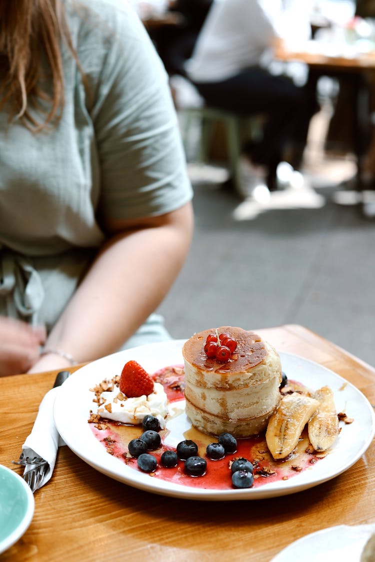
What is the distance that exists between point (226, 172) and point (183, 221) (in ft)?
14.4

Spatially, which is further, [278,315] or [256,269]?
[256,269]

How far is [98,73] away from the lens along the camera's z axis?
1085mm

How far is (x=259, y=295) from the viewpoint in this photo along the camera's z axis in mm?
3035

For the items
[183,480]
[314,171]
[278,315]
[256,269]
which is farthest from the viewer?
[314,171]

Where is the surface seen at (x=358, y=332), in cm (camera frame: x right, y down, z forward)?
(76, 23, 266)

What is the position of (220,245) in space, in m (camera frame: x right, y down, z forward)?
(0.21, -0.22, 3.71)

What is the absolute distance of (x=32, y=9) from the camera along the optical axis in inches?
40.1

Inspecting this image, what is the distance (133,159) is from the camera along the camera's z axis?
1109mm

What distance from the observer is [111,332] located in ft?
3.41

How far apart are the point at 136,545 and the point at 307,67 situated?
467 cm

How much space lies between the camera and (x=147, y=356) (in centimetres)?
90

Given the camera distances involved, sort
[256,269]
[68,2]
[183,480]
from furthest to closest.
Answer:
[256,269] → [68,2] → [183,480]

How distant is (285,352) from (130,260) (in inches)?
14.0

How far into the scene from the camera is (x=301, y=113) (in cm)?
464

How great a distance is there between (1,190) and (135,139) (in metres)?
0.26

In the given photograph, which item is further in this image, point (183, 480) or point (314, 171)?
point (314, 171)

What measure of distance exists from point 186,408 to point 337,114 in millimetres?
6189

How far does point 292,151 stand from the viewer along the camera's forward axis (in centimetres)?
556

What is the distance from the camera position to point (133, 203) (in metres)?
1.14

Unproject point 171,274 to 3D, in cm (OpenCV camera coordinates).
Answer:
(-3, -1, 113)

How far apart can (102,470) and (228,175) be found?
4786mm

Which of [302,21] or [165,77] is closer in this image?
[165,77]
